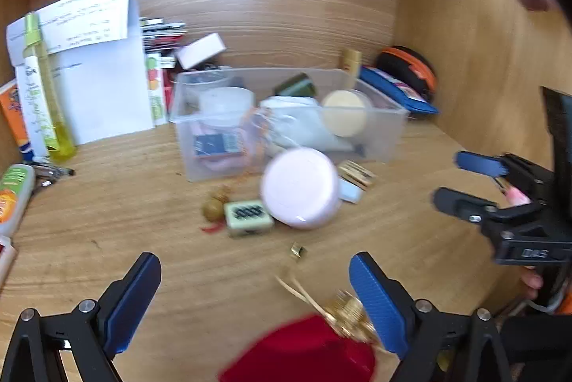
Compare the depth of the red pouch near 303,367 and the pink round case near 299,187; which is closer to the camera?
red pouch

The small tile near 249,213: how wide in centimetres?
3.4

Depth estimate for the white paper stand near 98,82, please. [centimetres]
25.7

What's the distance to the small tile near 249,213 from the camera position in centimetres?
19.1

